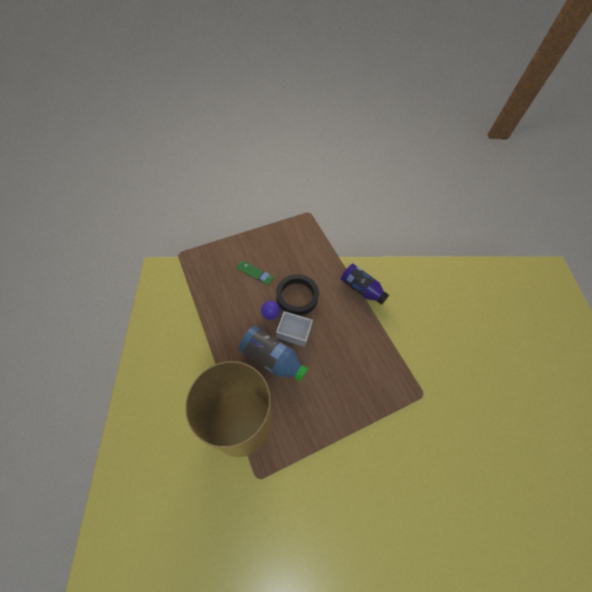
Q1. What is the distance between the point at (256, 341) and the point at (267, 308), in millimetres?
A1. 92

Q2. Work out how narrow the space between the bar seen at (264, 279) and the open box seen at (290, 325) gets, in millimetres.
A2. 94

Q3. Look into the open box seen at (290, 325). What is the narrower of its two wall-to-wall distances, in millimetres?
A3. 48

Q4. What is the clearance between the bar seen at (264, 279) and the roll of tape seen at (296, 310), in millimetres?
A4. 26

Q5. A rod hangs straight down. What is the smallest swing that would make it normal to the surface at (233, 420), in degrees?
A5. 0

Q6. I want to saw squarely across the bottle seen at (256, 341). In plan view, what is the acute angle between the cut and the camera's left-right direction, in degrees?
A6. 61

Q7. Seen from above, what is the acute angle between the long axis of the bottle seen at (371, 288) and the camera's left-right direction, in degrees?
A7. 42

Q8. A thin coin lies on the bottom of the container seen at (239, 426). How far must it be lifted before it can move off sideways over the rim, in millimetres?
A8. 181

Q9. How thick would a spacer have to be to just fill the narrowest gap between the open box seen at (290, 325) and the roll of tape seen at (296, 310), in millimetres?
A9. 12

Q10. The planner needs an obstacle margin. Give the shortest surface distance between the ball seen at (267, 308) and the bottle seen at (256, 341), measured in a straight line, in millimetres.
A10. 34

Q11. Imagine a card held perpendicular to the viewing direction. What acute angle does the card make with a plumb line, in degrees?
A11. 60

